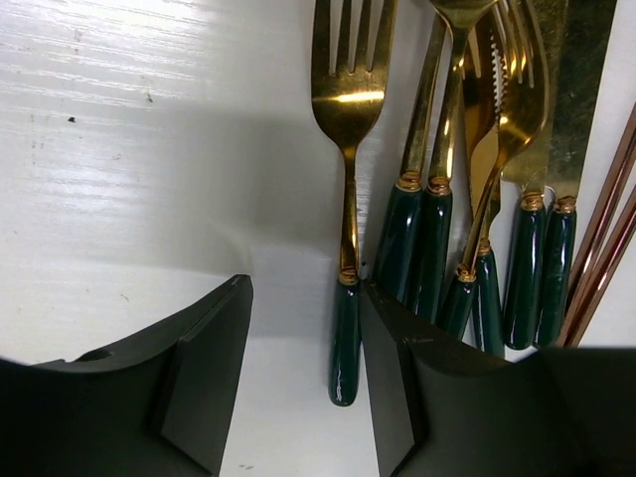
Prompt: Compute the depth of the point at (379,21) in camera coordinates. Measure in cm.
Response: 10.8 cm.

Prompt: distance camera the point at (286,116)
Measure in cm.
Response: 12.3 cm.

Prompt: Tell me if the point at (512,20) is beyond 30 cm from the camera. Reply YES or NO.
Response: NO.

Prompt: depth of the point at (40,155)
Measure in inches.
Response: 4.7 in.

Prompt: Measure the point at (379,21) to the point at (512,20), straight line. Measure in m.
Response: 0.041 m.

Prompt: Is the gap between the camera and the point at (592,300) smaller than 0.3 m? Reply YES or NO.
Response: YES.

